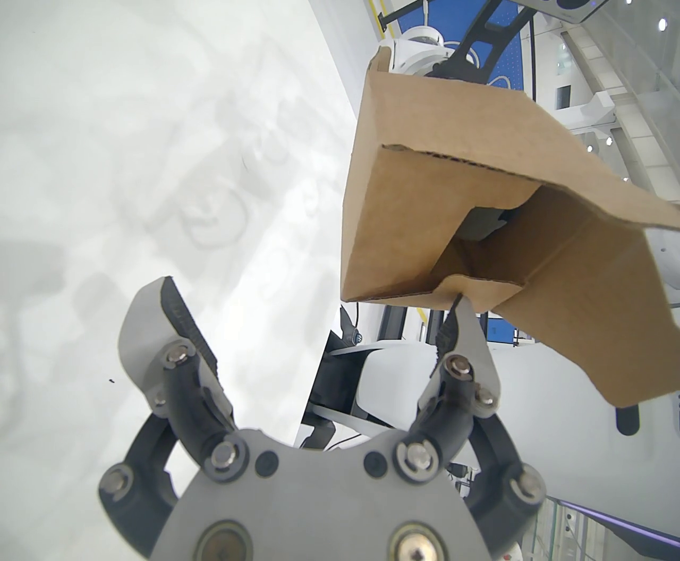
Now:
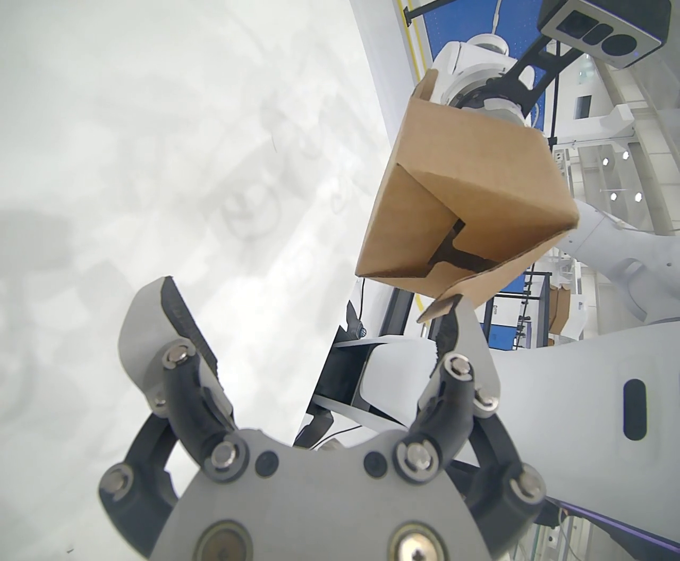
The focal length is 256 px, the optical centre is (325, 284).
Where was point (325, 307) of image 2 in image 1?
[312, 315]
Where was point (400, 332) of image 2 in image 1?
[398, 336]
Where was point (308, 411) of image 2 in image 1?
[305, 422]
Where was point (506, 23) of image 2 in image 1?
hidden
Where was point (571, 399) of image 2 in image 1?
[563, 396]
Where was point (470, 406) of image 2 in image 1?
on the gripper
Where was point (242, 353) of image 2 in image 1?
[225, 375]
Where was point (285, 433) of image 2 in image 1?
hidden
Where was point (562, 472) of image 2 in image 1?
[559, 471]
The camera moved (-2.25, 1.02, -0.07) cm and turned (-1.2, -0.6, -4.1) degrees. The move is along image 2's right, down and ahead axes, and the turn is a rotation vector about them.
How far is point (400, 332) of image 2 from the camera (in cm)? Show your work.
Same point in image 1: (398, 336)
Lens distortion: small
Without the rotation = (398, 336) rotated by (1.2, 0.6, 4.1) degrees = (397, 336)
Disparity in y = 336 − 332 = 4 px, too small to triangulate
Estimated depth ≈ 218.1 cm
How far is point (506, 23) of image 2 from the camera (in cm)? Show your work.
Same point in image 1: hidden, so can't triangulate
Estimated depth ≈ 186.3 cm
